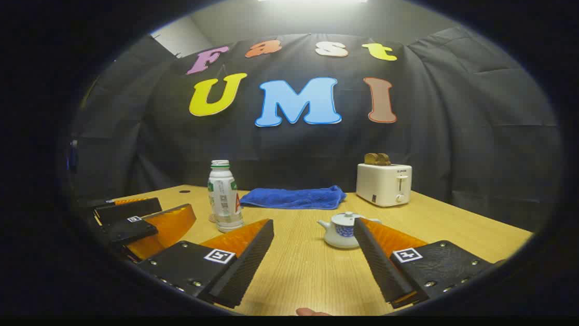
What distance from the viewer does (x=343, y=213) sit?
0.906ft

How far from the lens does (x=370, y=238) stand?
0.097m

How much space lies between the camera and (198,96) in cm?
73.1

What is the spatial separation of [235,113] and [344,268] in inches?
30.32

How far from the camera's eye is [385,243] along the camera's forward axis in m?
0.085

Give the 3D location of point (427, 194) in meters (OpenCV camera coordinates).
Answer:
(0.609, 0.163, 0.520)

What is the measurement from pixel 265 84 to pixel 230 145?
0.373m

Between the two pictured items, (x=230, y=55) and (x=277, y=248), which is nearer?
(x=277, y=248)

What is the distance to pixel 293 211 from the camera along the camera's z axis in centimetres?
46.5

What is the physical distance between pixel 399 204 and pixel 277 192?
16.63 inches

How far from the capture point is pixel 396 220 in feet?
1.050

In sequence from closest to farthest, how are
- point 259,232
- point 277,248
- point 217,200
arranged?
point 259,232
point 277,248
point 217,200

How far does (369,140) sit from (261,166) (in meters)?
0.489

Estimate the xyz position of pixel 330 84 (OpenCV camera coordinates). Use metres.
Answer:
(0.183, -0.411, 0.661)

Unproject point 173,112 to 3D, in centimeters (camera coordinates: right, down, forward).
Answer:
(-69.3, -32.5, 73.2)

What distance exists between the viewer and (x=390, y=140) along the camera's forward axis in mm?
627

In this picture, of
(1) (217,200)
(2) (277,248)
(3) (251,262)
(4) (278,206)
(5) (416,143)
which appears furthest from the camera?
(5) (416,143)

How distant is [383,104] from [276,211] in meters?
0.685

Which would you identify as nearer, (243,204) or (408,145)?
(243,204)

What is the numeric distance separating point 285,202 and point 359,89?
0.647m

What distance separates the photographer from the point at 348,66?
0.665 m

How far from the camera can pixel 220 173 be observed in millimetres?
290

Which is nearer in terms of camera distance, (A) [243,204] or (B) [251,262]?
(B) [251,262]
